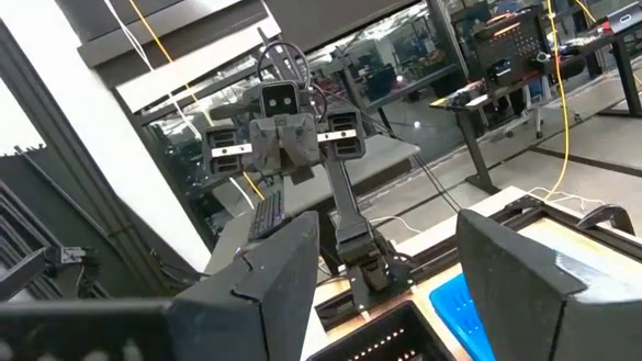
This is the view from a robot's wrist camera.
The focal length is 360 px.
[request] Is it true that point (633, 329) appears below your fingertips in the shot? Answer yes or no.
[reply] Yes.
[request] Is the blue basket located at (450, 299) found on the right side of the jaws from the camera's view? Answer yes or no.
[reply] yes
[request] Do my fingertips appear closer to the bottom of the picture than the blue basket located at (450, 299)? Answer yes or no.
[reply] No.
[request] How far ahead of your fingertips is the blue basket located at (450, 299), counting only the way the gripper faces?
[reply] Approx. 6.6 in.
